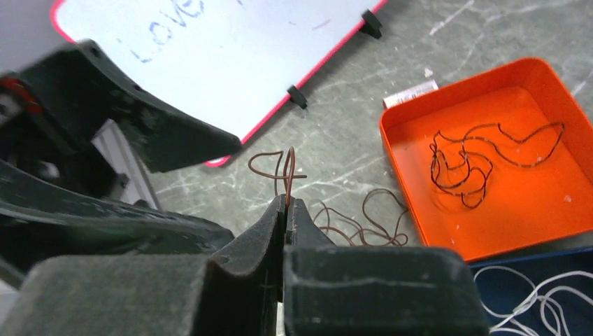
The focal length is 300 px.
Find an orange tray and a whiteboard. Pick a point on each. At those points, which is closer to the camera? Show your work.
Orange tray: at (534, 210), depth ≈ 32.3 cm
Whiteboard: at (217, 54), depth ≈ 42.5 cm
Comparison: 32.3 < 42.5
Closer: orange tray
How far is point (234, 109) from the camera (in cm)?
44.5
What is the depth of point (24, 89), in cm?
15.2
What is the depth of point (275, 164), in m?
0.444
